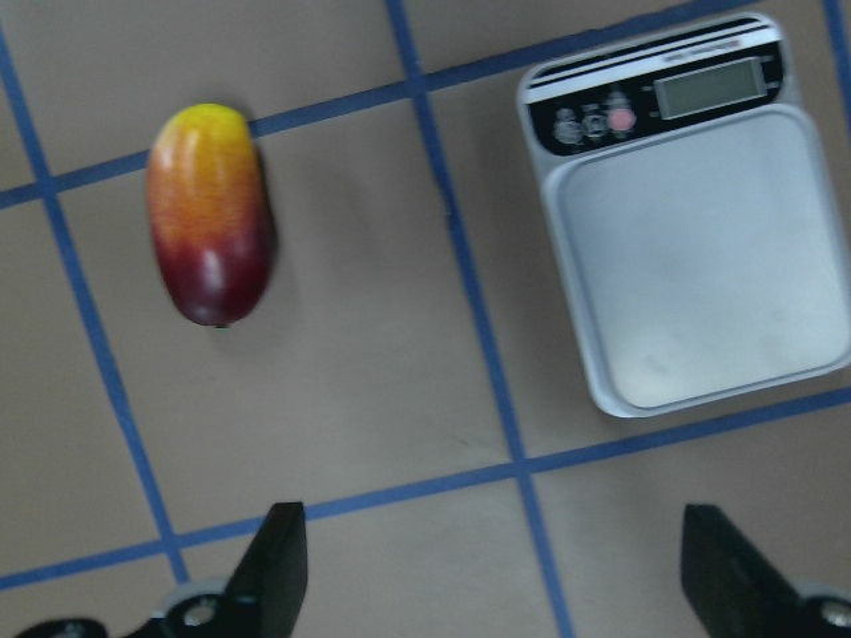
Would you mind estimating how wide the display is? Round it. 2cm
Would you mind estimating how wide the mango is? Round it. 6cm
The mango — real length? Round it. 12cm
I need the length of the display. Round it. 6cm
